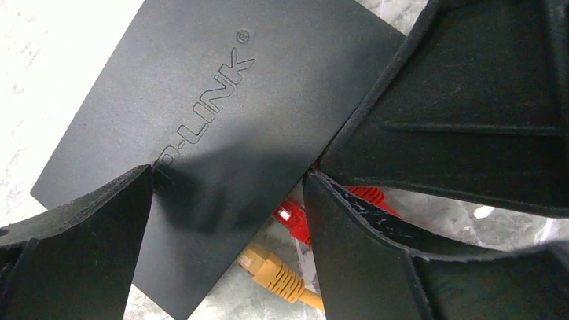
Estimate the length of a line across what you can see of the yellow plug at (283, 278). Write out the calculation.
Real size ≈ 1.3 cm
Edges: (273, 291), (292, 270)
Size in pixels = sqrt((292 - 273)^2 + (291 - 270)^2) = 28 px
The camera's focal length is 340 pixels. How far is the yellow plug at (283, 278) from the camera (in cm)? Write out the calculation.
Distance = focal length * real size / size in pixels = 340 * 1.3 / 28 = 15.8 cm
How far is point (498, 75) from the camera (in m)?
0.090
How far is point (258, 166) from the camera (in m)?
0.142
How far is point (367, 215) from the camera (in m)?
0.092
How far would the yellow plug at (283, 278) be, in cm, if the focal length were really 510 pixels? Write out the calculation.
Distance = focal length * real size / size in pixels = 510 * 1.3 / 28 = 23.7 cm
